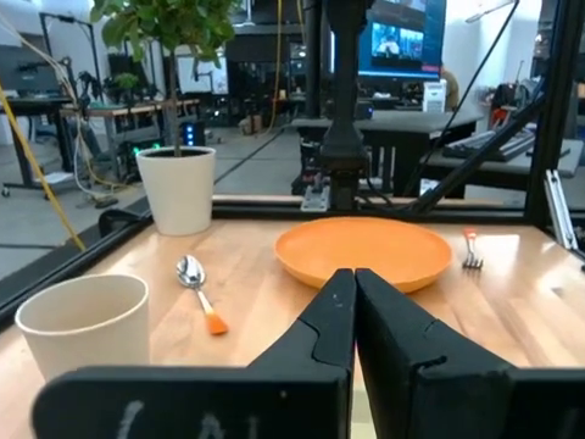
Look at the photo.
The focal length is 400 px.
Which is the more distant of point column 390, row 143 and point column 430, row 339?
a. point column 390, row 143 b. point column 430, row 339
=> a
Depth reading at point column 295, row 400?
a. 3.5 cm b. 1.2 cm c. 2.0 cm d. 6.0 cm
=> a
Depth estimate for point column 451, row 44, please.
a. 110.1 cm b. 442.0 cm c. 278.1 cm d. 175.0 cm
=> b
